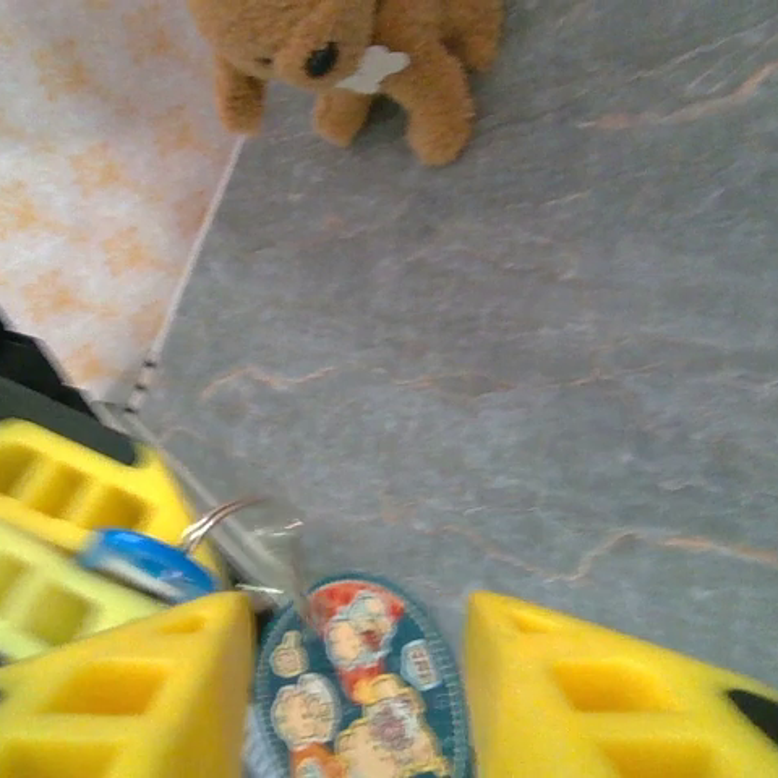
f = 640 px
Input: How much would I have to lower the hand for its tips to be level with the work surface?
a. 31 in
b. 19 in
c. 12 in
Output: c. 12 in
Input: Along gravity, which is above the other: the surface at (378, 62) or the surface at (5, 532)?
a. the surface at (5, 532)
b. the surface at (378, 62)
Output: a. the surface at (5, 532)
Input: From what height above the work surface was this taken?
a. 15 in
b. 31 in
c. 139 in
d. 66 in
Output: a. 15 in
